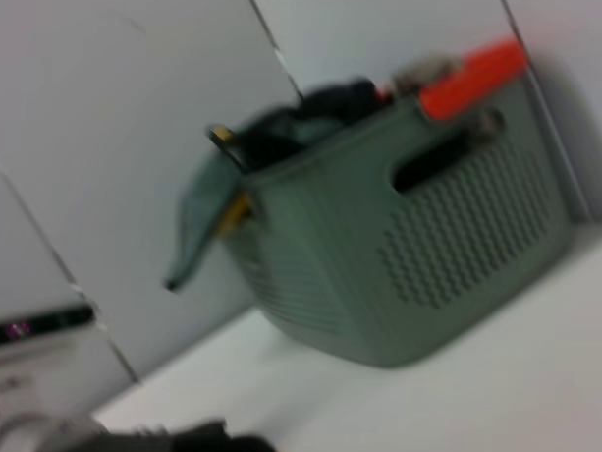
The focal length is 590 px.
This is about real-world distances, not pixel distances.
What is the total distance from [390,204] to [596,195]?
26.3 centimetres

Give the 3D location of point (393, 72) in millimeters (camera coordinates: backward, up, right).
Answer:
(-732, 189, 113)

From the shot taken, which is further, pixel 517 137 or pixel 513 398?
pixel 517 137

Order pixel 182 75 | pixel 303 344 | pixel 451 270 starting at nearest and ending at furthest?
pixel 451 270
pixel 303 344
pixel 182 75

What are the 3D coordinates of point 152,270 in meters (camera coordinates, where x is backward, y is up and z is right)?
(-0.828, -0.062, -0.205)

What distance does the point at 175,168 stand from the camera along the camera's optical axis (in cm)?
84.2

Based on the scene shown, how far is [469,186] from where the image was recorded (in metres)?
0.524

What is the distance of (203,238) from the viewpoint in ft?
1.800

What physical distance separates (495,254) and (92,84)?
0.557 meters

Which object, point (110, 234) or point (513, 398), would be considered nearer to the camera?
point (513, 398)

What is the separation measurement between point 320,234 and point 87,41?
1.632 ft

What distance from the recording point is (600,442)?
1.131 ft

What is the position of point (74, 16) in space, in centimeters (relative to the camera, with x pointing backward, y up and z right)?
(-78.3, 27.1, -29.3)

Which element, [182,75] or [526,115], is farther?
[182,75]

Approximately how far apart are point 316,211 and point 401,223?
0.254 feet

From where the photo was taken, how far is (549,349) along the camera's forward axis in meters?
0.458

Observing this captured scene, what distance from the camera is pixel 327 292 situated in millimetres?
503

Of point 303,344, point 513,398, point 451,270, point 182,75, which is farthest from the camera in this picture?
point 182,75

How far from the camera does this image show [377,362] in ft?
1.777

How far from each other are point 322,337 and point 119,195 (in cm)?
38.2

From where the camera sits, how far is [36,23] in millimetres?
764

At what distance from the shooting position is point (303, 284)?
53.1 centimetres

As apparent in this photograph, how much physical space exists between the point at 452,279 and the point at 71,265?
0.503 metres
